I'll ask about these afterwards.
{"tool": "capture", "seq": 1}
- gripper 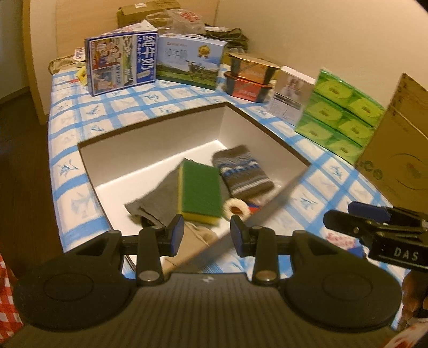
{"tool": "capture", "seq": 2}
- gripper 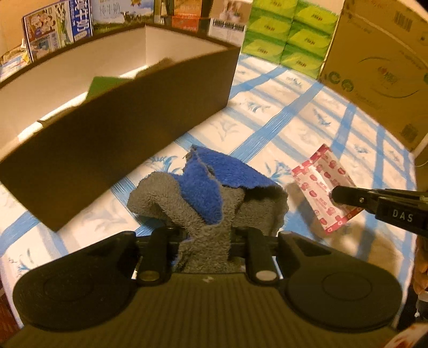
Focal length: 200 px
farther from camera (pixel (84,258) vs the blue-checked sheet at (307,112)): the blue-checked sheet at (307,112)
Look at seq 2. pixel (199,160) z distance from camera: 16 centimeters
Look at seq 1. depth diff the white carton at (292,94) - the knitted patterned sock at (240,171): 24 centimeters
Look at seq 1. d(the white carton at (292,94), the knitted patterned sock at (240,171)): 44 centimeters
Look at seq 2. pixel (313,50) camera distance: 48 centimeters
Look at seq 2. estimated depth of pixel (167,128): 25 centimeters
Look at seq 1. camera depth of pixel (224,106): 47 centimeters
